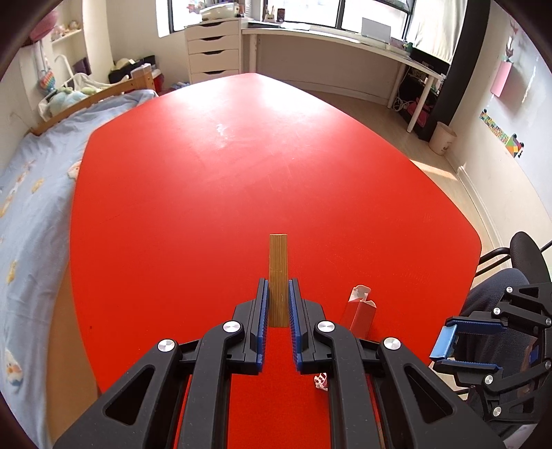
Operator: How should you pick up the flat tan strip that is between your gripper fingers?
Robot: Close the fingers gently on its two long edges and lift it straight up so that it doesn't bend or slip.
Operator: The red table at pixel (214, 180) further away than the flat tan bamboo strip at pixel (278, 269)? Return a boolean.
Robot: true
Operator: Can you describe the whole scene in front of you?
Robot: You are looking over a bright red table, with your black gripper fingers on either side of a flat tan strip and a red packet with a silvery end close by. A bed with light blue bedding is on the left, and a white desk with drawers stands by the windows at the back. On the right there is part of another black mechanical device and a dark chair near a white wall.
Operator: Tell me how far it is between the small crumpled red-and-white wrapper at pixel (321, 382) and the flat tan bamboo strip at pixel (278, 269). A rough figure will do.
Robot: The distance is about 0.10 meters.
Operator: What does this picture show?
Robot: It shows a red tabletop in a room, with a flat tan strip between two black gripper fingers and a red packet lying nearby.
